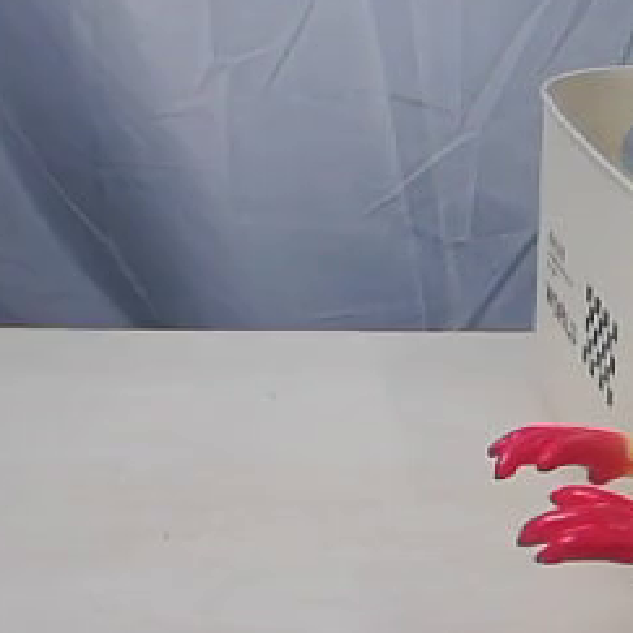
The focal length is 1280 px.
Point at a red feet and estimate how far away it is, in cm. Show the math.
Location: (548, 446)
Opposite edges: (491, 449), (628, 457)
Size in pixels = √((628 - 491)² + (457 - 449)²) = 137 px
Actual size ≈ 4.1 cm
Distance = focal length × actual size / size in pixels = 1280 × 4.1 / 137 = 38.3 cm
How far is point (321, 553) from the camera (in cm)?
50.3
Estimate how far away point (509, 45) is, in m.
0.77
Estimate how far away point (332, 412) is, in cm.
61.0
